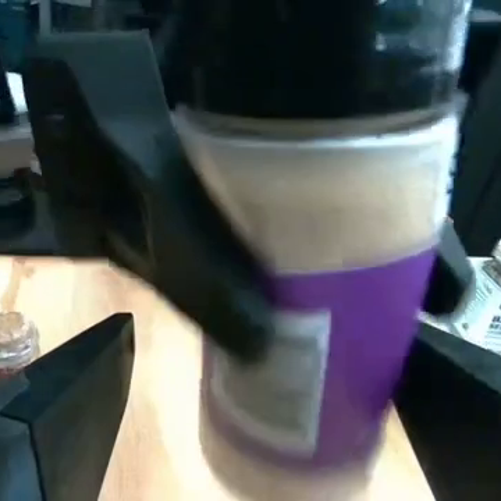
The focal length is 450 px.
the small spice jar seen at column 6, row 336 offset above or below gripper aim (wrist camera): down by 3.3 inches
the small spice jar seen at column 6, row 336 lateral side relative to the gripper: left
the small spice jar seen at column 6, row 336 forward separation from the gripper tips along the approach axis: 5.4 inches
